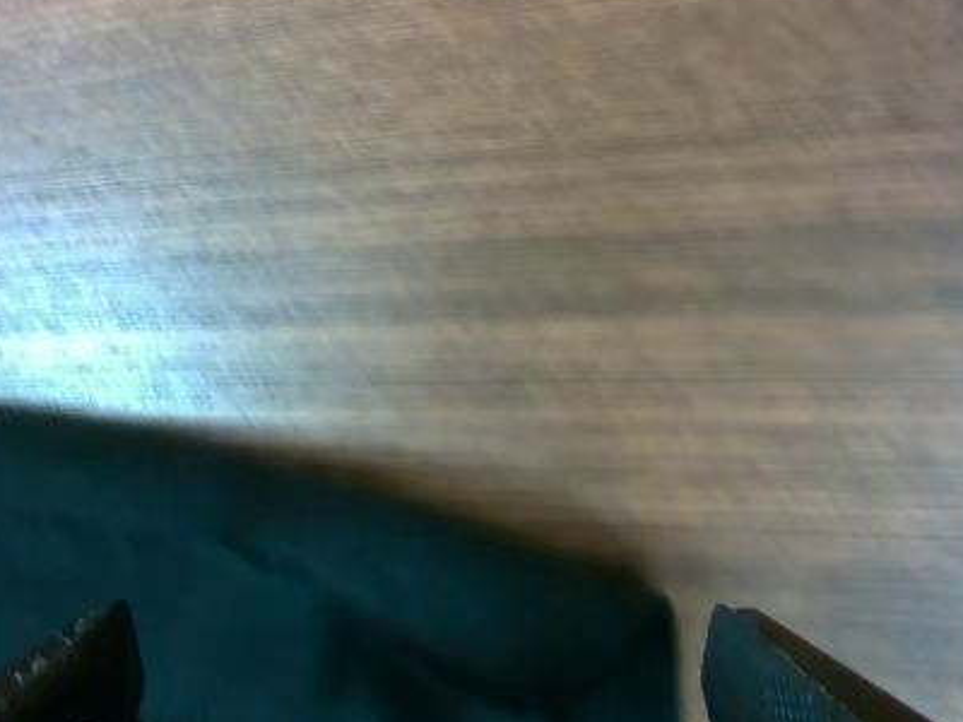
the black fabric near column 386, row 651 offset from the jaw tips along pointing direction (cm) = 2.0
pre-approach fingertip alignment for the black fabric (cm; use signs: + is right and up) = -0.8, -2.1
